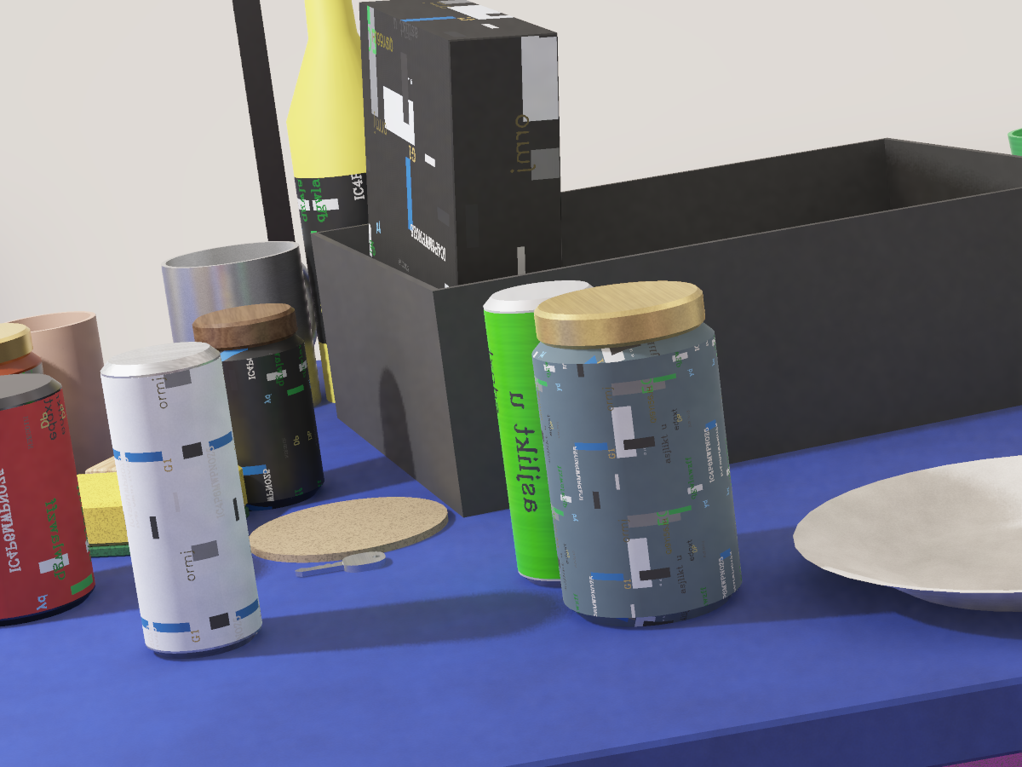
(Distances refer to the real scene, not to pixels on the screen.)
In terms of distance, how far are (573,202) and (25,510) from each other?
1.696 ft

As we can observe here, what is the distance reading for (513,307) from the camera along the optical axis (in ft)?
3.43

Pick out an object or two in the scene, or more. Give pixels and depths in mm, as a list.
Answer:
- coaster [348, 529]: 1205 mm
- key [348, 564]: 1142 mm

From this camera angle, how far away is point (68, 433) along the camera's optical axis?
1142 mm

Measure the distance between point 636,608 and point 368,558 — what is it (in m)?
0.20

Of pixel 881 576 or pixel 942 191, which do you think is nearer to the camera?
pixel 881 576

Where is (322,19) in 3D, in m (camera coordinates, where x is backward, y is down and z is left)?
(-1.501, -0.233, 0.121)

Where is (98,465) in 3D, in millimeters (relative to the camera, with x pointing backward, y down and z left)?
(-1348, 47, 238)

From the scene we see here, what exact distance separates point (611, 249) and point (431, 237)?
0.25 m

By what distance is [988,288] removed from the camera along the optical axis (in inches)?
50.46

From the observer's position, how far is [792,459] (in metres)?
1.25

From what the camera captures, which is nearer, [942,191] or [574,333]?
[574,333]

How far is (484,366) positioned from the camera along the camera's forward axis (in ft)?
3.95

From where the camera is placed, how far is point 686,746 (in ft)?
2.84

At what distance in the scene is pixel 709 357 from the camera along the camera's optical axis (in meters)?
0.99

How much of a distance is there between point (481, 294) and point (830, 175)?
443 mm

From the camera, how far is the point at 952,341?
128.1cm

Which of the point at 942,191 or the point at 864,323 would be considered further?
the point at 942,191
